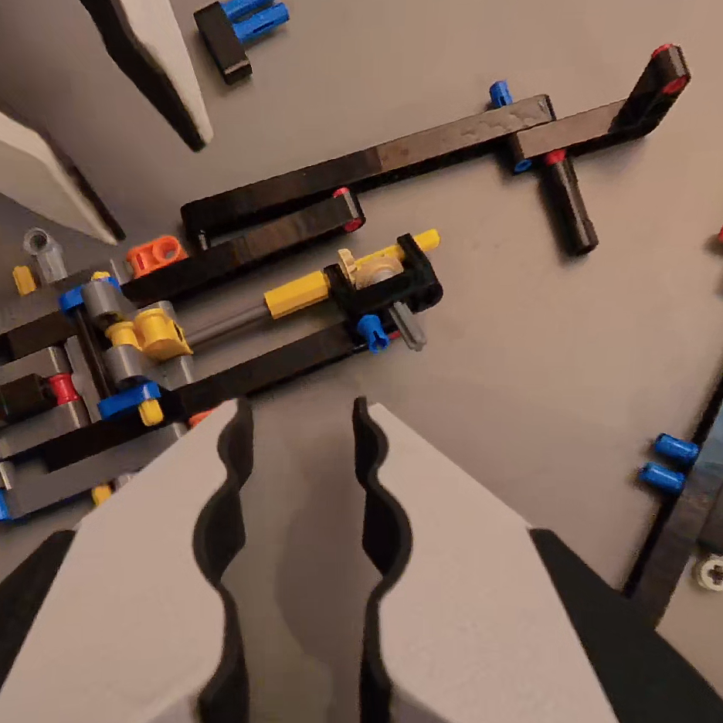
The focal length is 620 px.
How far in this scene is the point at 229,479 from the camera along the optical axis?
0.100 meters

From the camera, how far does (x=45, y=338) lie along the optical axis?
0.163m

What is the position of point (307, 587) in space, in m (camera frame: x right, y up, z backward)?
(-0.015, -0.060, -0.154)

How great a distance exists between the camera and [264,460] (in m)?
0.164

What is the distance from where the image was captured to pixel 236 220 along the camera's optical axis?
17.7 cm

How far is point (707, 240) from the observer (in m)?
0.179

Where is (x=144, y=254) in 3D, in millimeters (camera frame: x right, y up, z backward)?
(-60, 27, -169)

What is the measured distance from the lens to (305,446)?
16.5 centimetres

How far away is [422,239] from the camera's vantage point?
0.559 feet

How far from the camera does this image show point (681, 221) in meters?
0.181

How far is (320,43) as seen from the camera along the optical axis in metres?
0.197
